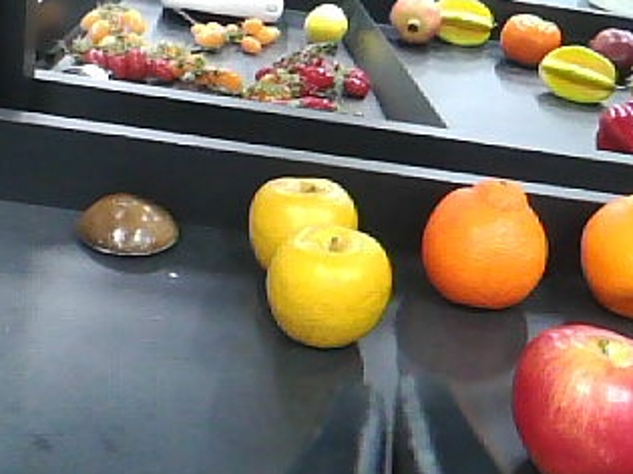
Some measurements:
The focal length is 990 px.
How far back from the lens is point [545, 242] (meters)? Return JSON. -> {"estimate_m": 0.769}
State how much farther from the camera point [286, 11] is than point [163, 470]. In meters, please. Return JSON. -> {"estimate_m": 1.006}
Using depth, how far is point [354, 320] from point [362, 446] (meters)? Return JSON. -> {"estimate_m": 0.560}
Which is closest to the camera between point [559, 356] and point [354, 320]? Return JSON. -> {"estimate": "point [559, 356]"}
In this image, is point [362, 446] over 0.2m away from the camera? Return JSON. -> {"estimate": false}
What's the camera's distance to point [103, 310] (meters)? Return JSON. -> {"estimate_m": 0.686}
